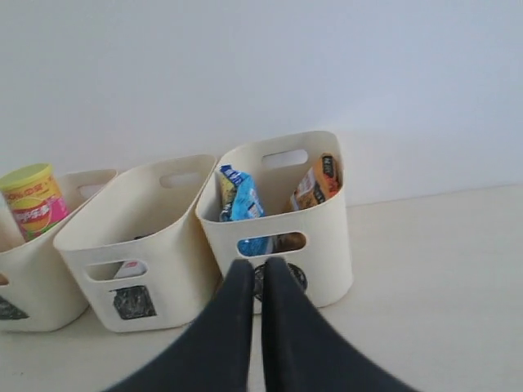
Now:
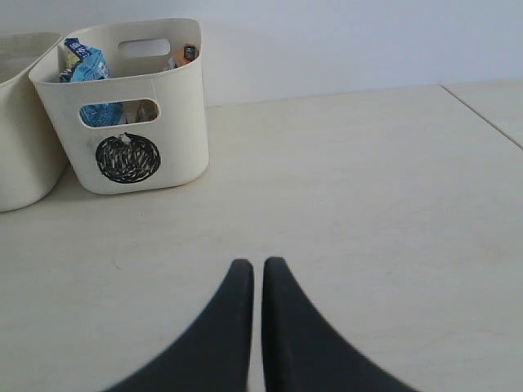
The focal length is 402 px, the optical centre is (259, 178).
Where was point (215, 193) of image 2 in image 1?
[363, 317]
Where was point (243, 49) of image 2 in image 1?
[379, 152]
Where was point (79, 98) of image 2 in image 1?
[238, 234]
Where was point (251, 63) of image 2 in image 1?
[387, 164]
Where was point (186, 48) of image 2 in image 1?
[324, 159]
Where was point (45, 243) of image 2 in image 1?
hidden
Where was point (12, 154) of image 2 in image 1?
[181, 279]
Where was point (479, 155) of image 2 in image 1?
out of view
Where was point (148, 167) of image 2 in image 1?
hidden
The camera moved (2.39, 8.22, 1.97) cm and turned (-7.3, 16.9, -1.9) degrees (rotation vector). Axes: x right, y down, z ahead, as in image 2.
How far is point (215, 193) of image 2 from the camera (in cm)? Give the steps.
Match in image 1: (363, 317)
Lens distortion: small
Without the rotation = (363, 317) rotated by (7.3, -16.9, 1.9) degrees = (237, 260)
Parallax in y = 260 - 193 = 67 px
Pixels from centre = 260 - 178 = 82 px
Depth = (focal length * move down - pixels from centre * move ahead) / parallax = (402 * 8.22 - 82 * 1.97) / 67 = (3304.44 - 161.54) / 67 = 3142.9 / 67 = 46.9 cm
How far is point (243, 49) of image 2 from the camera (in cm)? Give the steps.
Match in image 1: (379, 152)
Lens distortion: small
Without the rotation = (379, 152) rotated by (7.3, -16.9, 1.9) degrees = (259, 104)
Parallax in y = 104 - 49 = 55 px
Pixels from centre = 104 - 178 = -74 px
Depth = (focal length * move down - pixels from centre * move ahead) / parallax = (402 * 8.22 - (-74) * 1.97) / 55 = (3304.44 - (-145.78)) / 55 = 3450.22 / 55 = 62.7 cm
